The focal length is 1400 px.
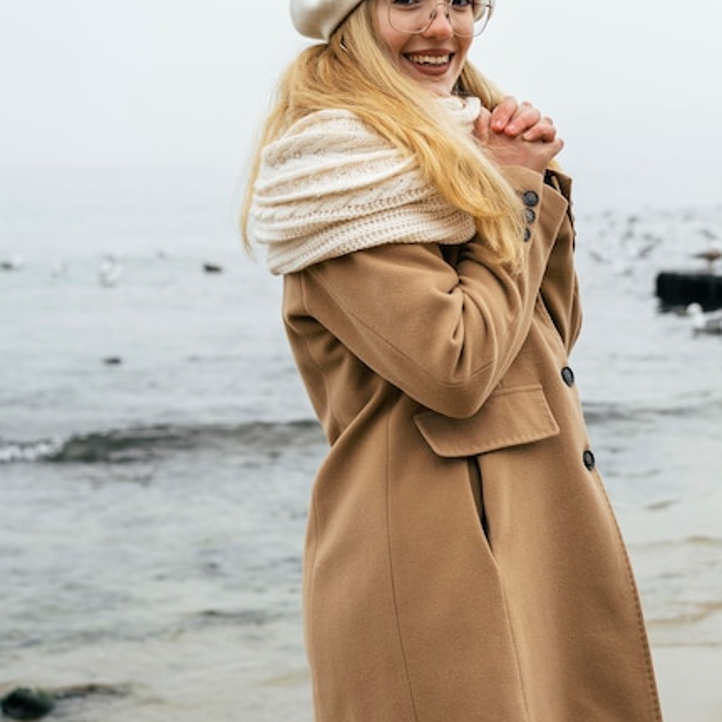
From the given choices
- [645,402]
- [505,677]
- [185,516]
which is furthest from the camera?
[645,402]

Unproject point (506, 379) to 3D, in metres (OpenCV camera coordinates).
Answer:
(0.20, 0.03, 1.92)

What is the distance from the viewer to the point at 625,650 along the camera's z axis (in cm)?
197

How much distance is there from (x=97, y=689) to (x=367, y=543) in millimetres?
3029

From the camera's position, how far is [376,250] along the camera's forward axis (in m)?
1.81

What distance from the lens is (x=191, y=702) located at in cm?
440

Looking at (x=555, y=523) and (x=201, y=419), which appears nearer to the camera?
(x=555, y=523)

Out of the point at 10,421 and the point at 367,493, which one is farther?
the point at 10,421

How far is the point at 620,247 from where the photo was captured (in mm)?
25386

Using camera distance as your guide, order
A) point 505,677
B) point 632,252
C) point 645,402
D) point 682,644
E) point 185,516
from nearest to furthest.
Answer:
point 505,677
point 682,644
point 185,516
point 645,402
point 632,252

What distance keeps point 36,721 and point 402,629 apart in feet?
9.01

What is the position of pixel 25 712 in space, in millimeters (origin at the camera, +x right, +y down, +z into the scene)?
(-1022, 1074, 4319)

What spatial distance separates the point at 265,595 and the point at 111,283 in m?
16.4

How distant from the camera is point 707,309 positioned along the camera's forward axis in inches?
638

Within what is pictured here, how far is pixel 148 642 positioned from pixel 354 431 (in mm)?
3540

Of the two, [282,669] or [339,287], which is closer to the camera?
[339,287]

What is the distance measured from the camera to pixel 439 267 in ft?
6.00

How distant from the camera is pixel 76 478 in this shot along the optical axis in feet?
30.1

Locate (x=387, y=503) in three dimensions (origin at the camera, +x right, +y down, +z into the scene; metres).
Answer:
(0.04, 0.19, 1.85)

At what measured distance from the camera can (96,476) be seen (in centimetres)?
919

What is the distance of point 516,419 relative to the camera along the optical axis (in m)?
1.89

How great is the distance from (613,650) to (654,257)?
2314 centimetres

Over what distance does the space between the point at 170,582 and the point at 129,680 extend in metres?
1.45
